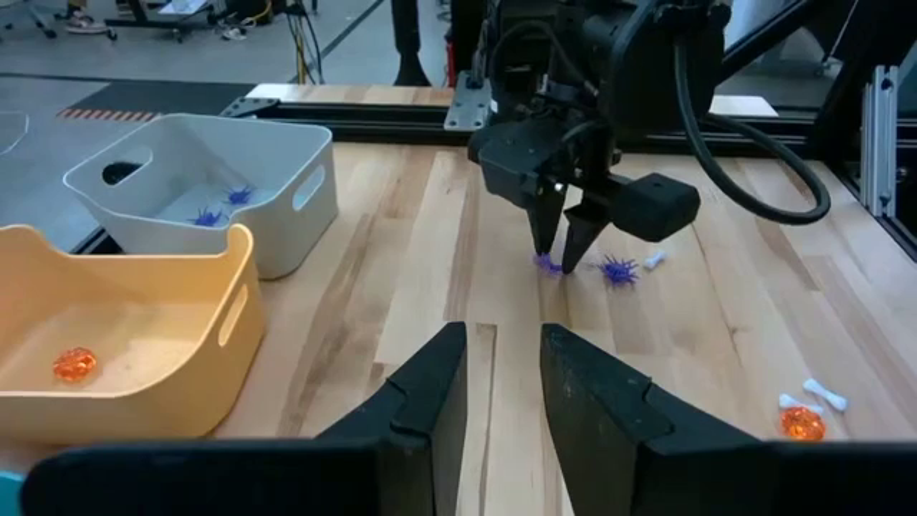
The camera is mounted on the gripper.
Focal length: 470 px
How much should the hand move in the plane normal to the approach direction to point right at the small white bone near (838, 402) in cm? Number only. Count right and down as positive.
Answer:
+23.6, +13.4
fingertips—the purple spider near (616, 270) distance in cm? Number only.
Answer:
31.0
Relative to the gripper, how far over to the left or right is the orange bin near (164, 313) in cm? Number only. Count right as positive.
Answer:
-25.0
Still short of the orange bin after the jaws advance 40 centimetres straight ahead? Reply YES or NO.
Answer:
NO
How far must the end effector move forward until its tips are level with the small white bone near (838, 402) in cm? Number only.
Answer:
15.6
